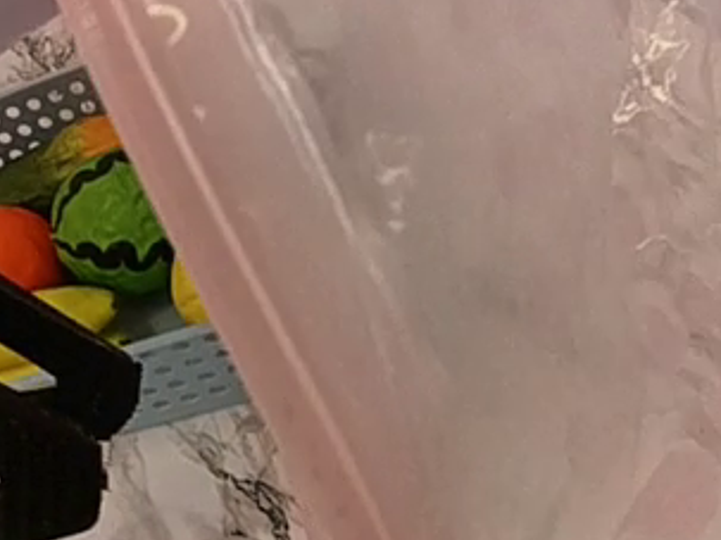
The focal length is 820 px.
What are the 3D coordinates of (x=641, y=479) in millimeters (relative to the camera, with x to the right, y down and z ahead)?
(85, 63, 233)

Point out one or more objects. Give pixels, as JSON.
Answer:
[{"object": "zipper", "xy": [193, 172]}]

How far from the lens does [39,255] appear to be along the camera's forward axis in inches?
16.48

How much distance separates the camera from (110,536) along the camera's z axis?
14.88 inches

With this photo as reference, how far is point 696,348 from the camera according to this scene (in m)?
0.252

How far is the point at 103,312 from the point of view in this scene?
397 mm

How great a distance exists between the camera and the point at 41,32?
2.116 ft

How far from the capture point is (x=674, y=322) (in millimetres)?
250

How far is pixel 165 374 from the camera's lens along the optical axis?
14.21 inches

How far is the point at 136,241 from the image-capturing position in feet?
1.308

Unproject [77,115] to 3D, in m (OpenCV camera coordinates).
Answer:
(-0.174, -0.096, 0.480)
